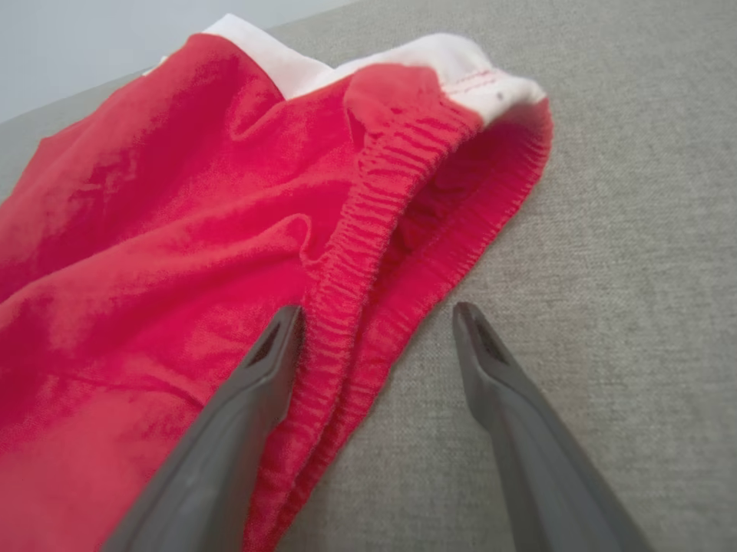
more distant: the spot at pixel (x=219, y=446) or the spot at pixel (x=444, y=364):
The spot at pixel (x=444, y=364).
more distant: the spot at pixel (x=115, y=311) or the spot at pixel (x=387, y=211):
The spot at pixel (x=115, y=311).
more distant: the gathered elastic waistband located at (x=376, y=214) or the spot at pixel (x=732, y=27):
The spot at pixel (x=732, y=27).
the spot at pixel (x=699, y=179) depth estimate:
4.1 in.
